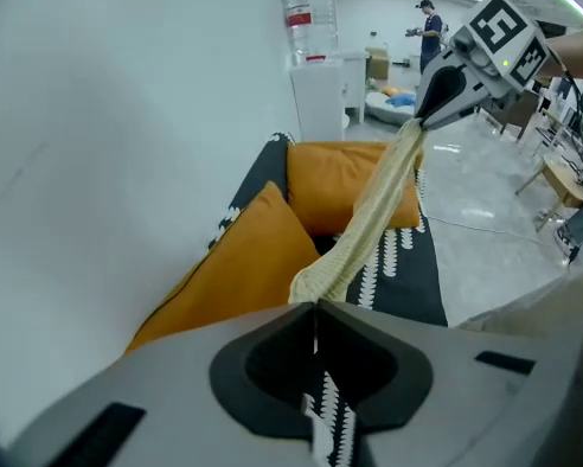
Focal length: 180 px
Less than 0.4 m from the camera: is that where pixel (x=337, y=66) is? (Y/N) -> N
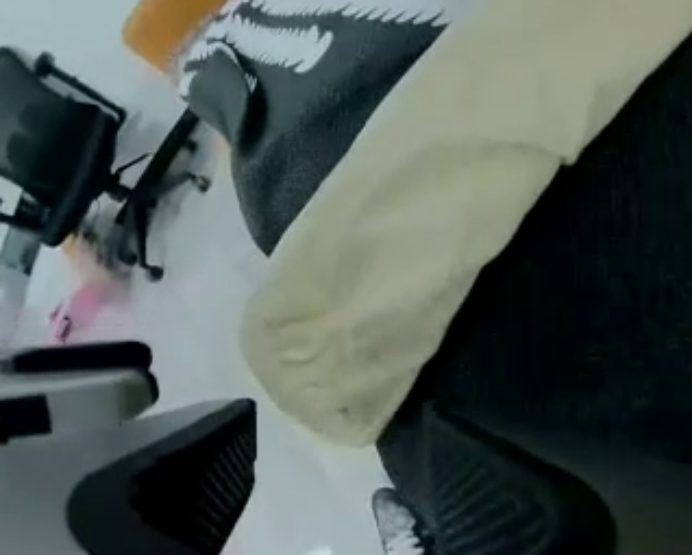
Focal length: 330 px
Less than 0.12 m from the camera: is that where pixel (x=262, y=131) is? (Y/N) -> N
